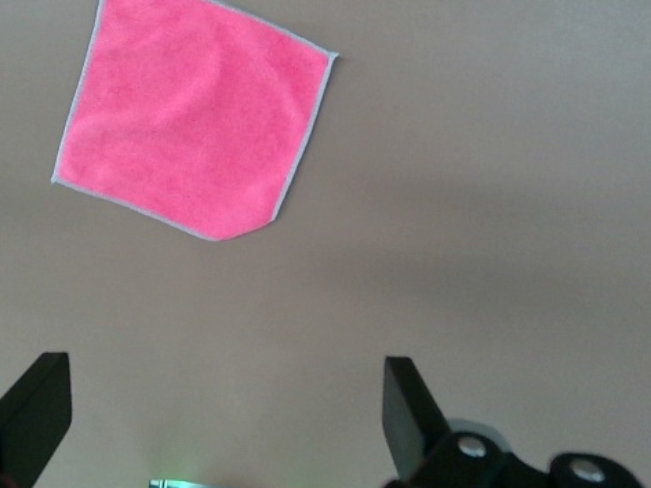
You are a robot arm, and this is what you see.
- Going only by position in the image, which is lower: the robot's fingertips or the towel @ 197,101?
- The robot's fingertips.
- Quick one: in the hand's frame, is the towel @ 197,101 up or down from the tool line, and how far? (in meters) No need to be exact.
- Up: 0.09 meters.
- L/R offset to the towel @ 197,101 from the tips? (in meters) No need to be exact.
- Left: 0.06 meters.
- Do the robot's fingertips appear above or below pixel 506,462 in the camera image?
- Above.
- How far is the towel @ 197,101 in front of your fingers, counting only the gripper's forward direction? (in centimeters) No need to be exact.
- ~40 centimeters.
